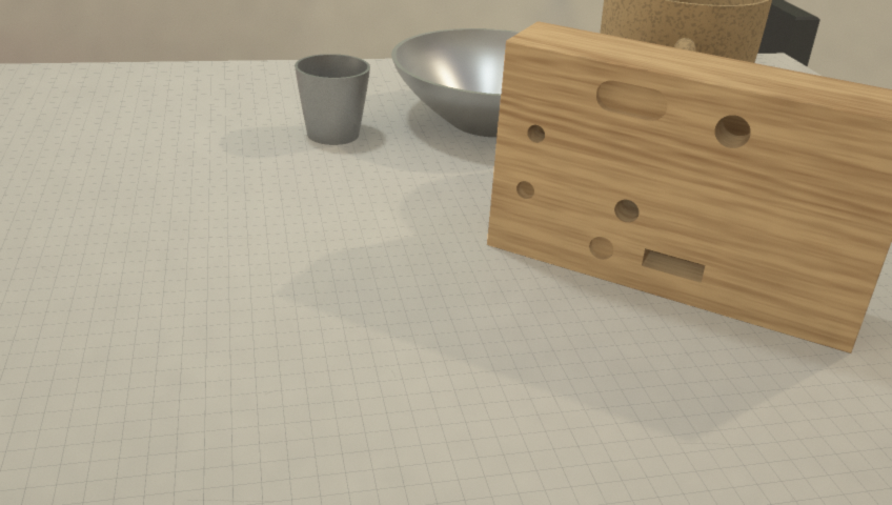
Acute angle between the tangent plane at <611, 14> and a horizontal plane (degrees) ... 89
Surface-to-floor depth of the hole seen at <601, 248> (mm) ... 3
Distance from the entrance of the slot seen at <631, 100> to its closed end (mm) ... 4
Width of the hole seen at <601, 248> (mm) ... 12
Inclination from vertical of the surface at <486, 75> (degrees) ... 47
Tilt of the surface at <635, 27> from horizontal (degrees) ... 89
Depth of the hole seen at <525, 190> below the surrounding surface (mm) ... 6
